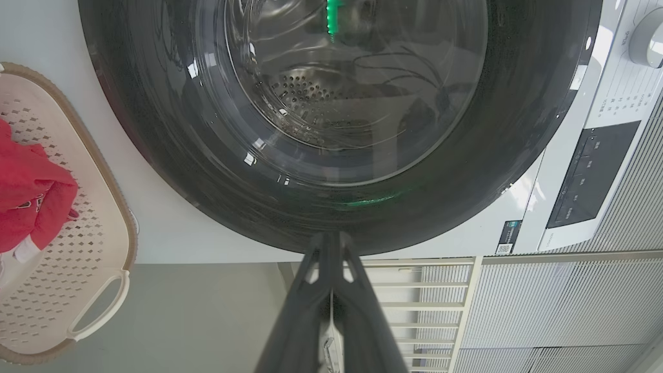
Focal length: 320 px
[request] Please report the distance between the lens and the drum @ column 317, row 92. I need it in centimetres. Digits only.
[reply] 40.1
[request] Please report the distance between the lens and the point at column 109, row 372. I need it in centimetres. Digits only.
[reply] 57.7
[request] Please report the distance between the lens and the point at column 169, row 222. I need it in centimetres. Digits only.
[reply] 50.0
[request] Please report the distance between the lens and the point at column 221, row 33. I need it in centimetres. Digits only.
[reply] 37.1
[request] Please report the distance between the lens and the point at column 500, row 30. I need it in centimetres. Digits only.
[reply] 31.2
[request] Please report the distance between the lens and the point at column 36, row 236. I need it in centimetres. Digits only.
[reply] 37.6
